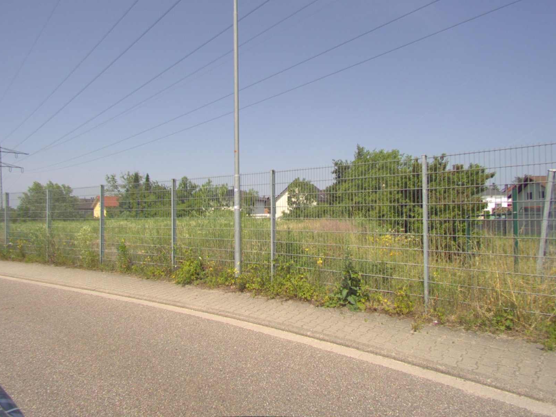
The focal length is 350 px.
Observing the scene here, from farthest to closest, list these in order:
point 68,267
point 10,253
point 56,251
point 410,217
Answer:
point 410,217 → point 10,253 → point 56,251 → point 68,267

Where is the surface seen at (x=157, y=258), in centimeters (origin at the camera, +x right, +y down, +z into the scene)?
(-311, 125, 877)

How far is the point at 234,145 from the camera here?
6309 mm

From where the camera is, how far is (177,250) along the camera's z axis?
7.29 metres

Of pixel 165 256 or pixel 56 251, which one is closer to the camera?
pixel 165 256

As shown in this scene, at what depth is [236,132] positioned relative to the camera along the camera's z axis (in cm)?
629

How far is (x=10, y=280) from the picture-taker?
735cm

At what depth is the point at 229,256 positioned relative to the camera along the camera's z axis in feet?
25.5

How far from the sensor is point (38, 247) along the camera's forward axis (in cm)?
1067

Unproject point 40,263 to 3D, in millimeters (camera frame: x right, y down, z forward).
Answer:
(-6780, 1522, 9539)

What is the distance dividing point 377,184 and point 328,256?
905 inches

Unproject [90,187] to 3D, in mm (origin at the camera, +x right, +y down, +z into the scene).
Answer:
(-4843, -536, 8716)

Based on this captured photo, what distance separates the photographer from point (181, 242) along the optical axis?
7937 mm

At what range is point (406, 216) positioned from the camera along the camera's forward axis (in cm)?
1264

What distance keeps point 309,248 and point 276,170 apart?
4.75 ft

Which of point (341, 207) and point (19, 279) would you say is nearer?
point (19, 279)

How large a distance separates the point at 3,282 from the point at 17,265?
253cm

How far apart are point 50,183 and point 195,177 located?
67.8m

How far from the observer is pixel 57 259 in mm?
9266

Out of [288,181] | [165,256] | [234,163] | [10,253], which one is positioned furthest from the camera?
[10,253]

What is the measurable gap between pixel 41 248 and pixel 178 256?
5.18 meters

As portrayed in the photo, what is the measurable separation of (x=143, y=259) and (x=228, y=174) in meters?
3.17

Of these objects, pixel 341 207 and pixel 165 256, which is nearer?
pixel 165 256
